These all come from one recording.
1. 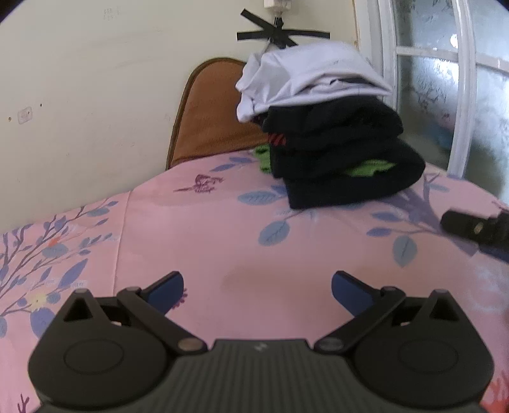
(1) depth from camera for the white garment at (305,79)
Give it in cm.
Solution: about 24.7 cm
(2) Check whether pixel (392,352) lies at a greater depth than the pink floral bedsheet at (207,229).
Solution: no
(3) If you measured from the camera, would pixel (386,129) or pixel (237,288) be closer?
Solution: pixel (237,288)
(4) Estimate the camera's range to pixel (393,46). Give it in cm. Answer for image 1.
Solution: about 40.1 cm
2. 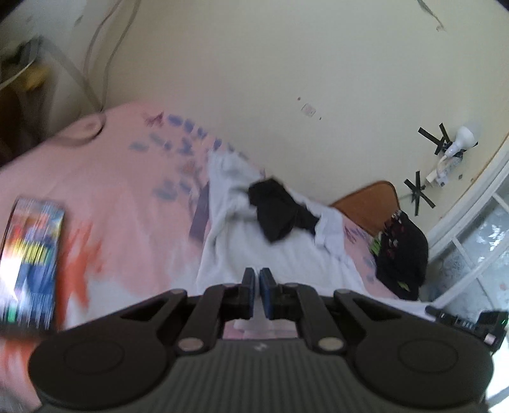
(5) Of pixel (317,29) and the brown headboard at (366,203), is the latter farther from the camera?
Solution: yes
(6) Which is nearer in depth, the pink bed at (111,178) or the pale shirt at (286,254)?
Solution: the pink bed
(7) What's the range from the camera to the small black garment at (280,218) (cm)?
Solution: about 41.7 cm
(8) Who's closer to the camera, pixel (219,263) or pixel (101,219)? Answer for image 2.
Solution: pixel (101,219)
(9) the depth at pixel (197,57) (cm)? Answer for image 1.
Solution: about 33.3 cm
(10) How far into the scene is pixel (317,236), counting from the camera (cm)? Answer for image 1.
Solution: about 22.1 cm
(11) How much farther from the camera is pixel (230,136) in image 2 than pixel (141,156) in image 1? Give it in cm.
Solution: 21.5 cm
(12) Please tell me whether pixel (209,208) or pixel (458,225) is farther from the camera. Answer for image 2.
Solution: pixel (458,225)
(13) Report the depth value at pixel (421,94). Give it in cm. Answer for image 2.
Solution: about 49.9 cm
